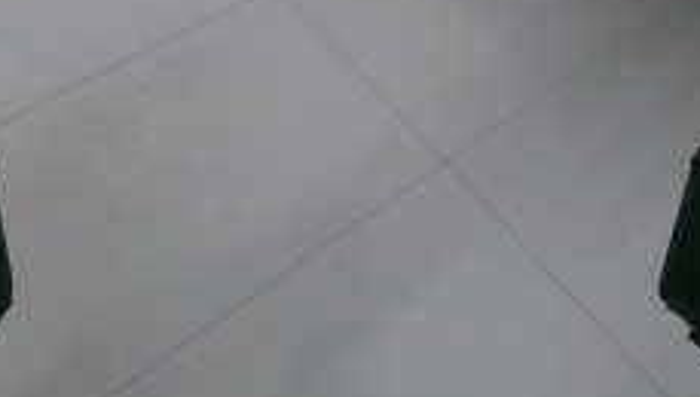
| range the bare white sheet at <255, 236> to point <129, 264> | 0.037 meters |
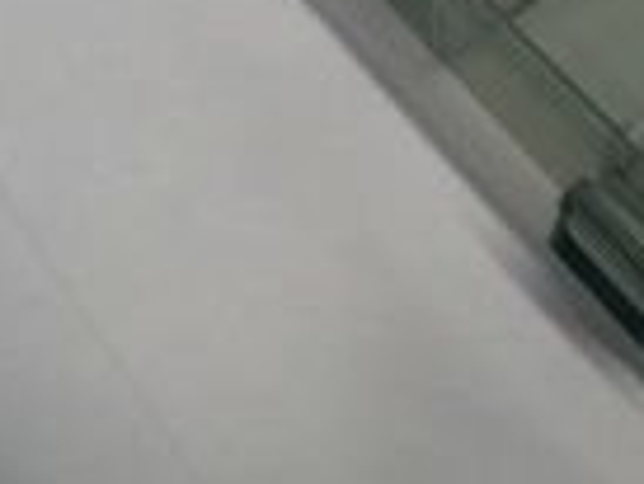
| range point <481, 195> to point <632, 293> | 0.043 meters |
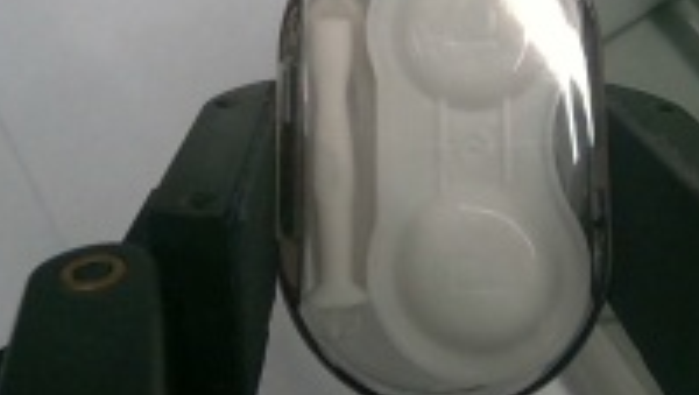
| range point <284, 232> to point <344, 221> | 0.009 meters |
